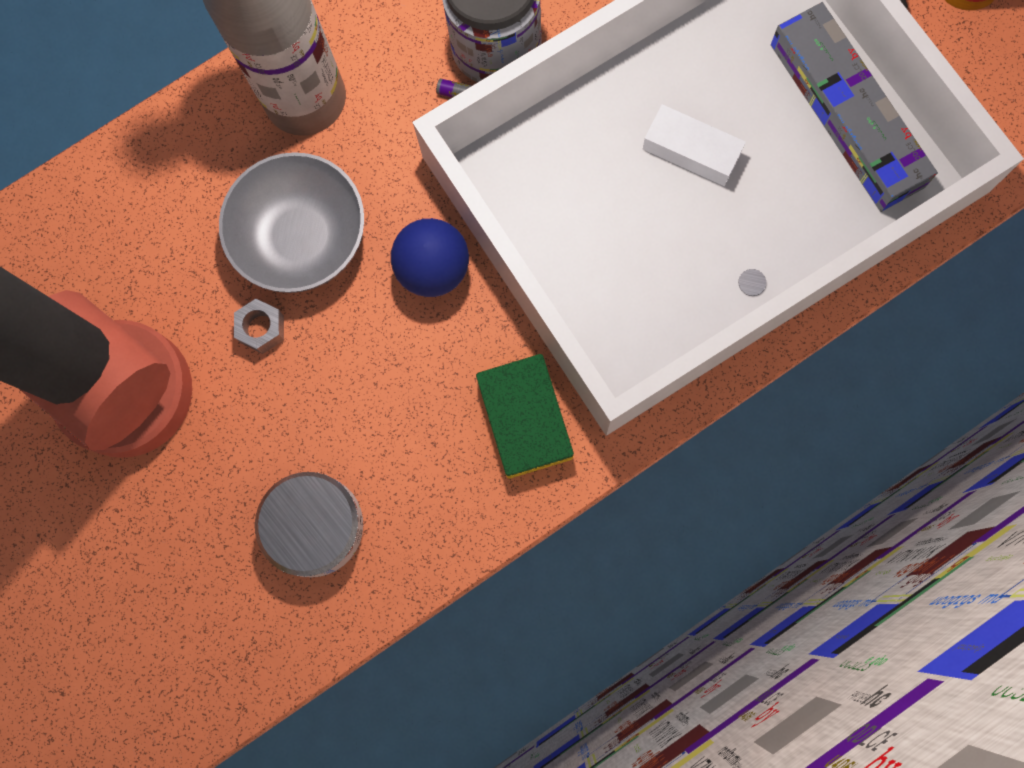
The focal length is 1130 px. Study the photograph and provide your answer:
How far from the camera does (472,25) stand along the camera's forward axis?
931 mm

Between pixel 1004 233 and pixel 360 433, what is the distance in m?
1.27

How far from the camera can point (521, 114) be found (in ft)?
3.35

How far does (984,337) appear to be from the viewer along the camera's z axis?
1779 mm

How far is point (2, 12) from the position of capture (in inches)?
76.88

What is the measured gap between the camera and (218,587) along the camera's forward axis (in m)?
0.95

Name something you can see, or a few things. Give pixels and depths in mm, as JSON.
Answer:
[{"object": "nut", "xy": [254, 312], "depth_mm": 982}, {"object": "block", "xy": [693, 145], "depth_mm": 983}]

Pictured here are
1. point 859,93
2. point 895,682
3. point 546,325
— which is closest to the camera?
point 895,682

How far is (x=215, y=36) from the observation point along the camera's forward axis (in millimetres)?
1929

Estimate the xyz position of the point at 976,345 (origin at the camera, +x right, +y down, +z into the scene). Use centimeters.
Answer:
(72.7, -6.0, 177.7)

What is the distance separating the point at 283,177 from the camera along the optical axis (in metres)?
1.00

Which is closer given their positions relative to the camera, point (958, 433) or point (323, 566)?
point (323, 566)

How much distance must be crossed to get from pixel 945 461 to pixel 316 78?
40.65 inches

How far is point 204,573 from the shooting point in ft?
3.12

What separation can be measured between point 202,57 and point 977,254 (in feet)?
4.32

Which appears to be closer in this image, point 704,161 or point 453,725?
point 704,161

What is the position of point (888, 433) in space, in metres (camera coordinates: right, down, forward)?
(0.582, 0.077, 1.754)

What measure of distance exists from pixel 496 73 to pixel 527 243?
0.15 meters
